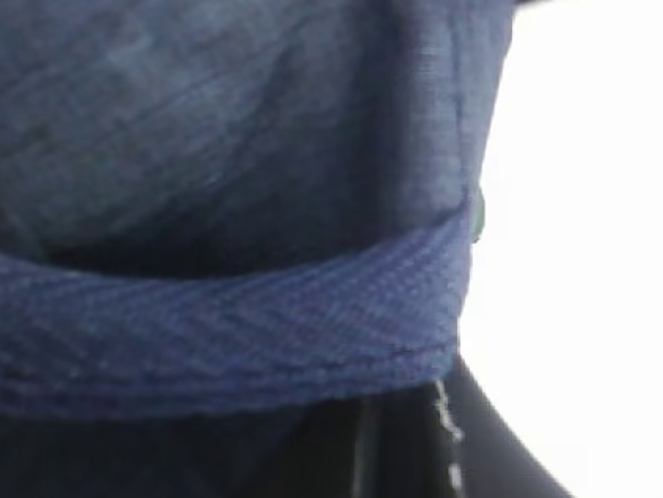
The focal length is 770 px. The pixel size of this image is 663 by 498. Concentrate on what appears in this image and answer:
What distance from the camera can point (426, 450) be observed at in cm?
9.0

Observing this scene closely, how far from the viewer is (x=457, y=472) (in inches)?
3.19

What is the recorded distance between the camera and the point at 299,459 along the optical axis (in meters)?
0.085

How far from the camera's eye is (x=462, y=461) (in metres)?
0.083

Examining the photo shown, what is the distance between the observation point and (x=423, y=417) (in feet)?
0.310

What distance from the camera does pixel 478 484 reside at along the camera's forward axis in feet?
0.257
